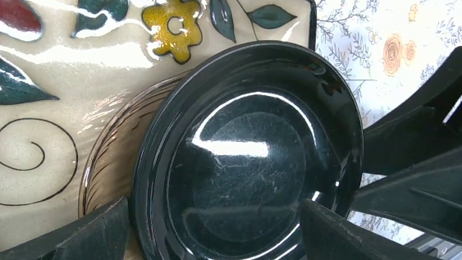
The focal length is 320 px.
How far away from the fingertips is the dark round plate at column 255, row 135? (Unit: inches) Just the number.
2.2
